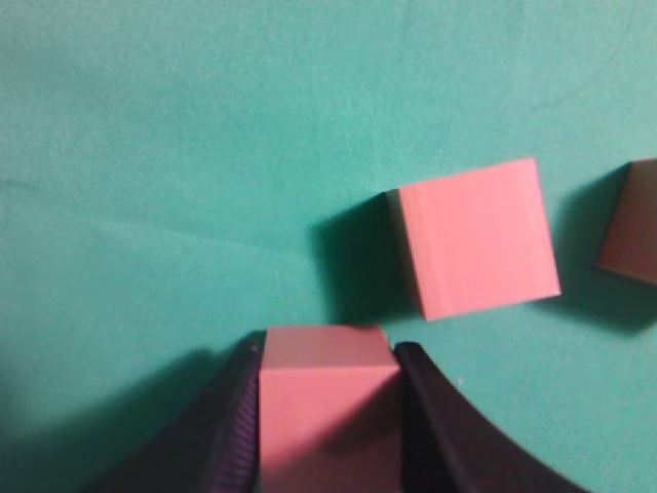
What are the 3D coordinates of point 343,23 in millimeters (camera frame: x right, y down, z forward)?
(3, -55, 137)

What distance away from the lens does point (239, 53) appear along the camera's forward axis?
13.8 centimetres

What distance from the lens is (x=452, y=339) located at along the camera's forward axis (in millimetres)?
142

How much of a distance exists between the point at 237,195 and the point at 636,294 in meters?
0.11

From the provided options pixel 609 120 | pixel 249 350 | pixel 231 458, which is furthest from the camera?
pixel 609 120

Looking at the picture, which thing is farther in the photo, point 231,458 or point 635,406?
point 635,406

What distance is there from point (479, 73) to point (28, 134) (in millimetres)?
125

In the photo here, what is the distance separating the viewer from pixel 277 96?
139 mm

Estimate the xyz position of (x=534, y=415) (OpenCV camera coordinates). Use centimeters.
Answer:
(5.7, 5.3, 14.3)

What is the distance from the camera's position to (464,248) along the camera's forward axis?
11.0 cm

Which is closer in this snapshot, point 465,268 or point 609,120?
point 465,268

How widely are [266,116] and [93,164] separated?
50 millimetres

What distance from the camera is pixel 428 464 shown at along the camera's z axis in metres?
0.09

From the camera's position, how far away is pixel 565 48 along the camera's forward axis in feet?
0.45

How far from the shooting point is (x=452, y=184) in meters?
0.11

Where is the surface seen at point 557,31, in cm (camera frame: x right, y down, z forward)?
(6.1, -5.2, 13.5)

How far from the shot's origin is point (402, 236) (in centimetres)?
12.1

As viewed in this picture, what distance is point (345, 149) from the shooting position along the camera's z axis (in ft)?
0.46

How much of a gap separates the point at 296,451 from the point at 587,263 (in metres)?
0.09

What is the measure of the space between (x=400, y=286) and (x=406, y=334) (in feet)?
0.04

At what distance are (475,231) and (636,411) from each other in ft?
0.27

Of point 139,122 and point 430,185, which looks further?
point 139,122

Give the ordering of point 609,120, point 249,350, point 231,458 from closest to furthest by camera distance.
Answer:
point 231,458 → point 249,350 → point 609,120
